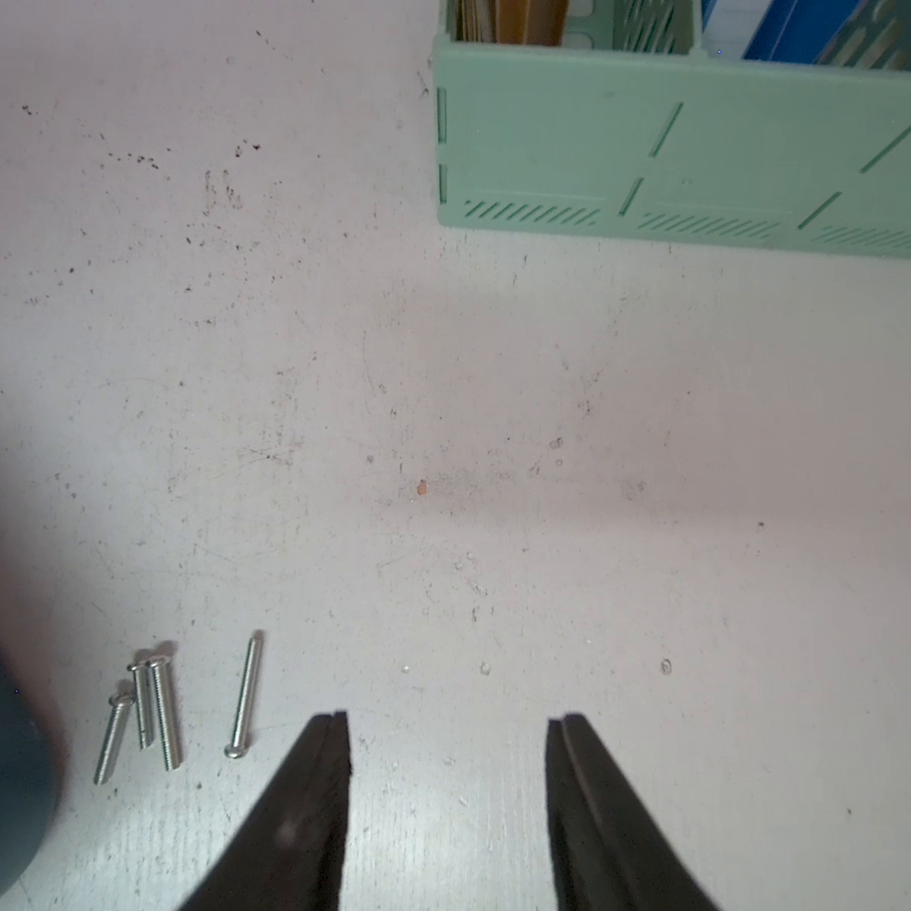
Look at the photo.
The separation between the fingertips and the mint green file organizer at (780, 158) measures 21.9 centimeters.
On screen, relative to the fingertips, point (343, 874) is lower.
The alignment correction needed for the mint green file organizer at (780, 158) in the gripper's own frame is 12.0 centimeters to the right and 9.5 centimeters up.
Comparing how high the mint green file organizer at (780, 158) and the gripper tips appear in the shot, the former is higher.
